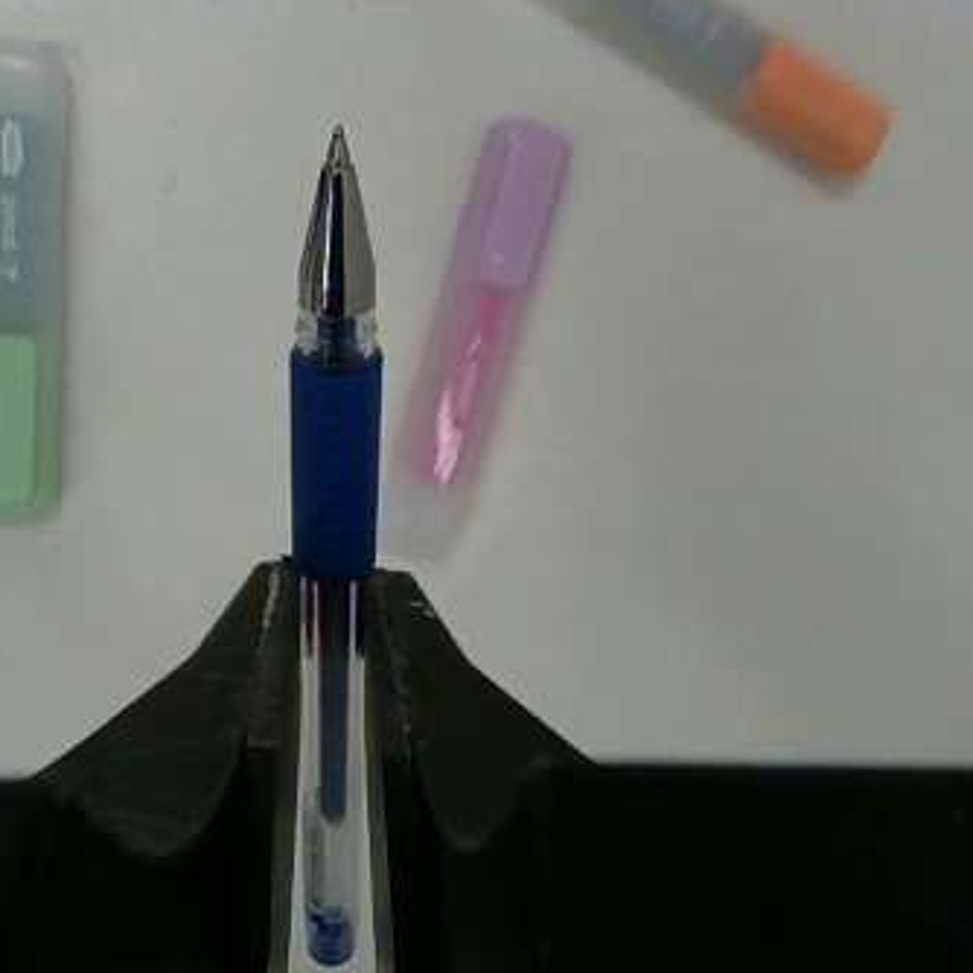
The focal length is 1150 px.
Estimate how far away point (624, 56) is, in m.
0.316
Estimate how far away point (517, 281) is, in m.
0.301
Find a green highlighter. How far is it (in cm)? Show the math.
Location: (13, 176)
Edges: (10, 520), (21, 39)
Size in the image = √((21 - 10)² + (520 - 39)²) = 481 px
Actual size ≈ 12.0 cm
Depth = focal length × actual size / size in the image = 1150 × 12.0 / 481 = 28.7 cm
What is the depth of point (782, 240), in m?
0.329
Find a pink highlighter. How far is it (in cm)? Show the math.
Location: (511, 202)
Edges: (410, 552), (534, 124)
Size in the image = √((534 - 410)² + (552 - 124)²) = 446 px
Actual size ≈ 11.9 cm
Depth = focal length × actual size / size in the image = 1150 × 11.9 / 446 = 30.7 cm
